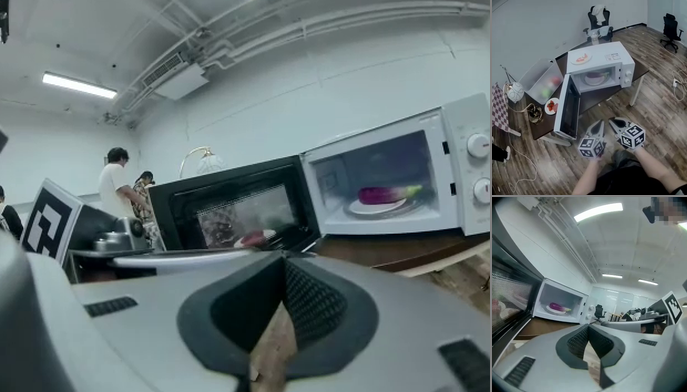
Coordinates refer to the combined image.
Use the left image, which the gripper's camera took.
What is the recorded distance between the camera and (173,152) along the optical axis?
3.454m

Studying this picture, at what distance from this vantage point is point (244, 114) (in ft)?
8.423

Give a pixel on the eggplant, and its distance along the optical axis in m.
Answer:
(384, 196), 0.321 m

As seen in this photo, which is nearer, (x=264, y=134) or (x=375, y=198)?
(x=375, y=198)

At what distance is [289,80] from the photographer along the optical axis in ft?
6.913

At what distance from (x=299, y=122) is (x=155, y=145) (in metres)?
3.270

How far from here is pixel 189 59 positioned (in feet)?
6.927

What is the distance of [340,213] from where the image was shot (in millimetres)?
426

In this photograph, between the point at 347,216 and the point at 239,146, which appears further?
the point at 239,146

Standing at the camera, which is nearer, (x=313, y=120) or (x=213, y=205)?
(x=213, y=205)

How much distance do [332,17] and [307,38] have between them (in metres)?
0.564

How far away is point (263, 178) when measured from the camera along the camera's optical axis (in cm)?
35.9

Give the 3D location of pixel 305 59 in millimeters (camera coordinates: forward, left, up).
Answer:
(1914, -846, 2095)

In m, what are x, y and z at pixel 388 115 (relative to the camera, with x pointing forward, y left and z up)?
(1.574, -1.944, 1.060)

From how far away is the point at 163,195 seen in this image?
27.4cm

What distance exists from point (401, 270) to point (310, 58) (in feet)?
9.417

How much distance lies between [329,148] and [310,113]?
218.2 centimetres

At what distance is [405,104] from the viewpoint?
4.629 ft
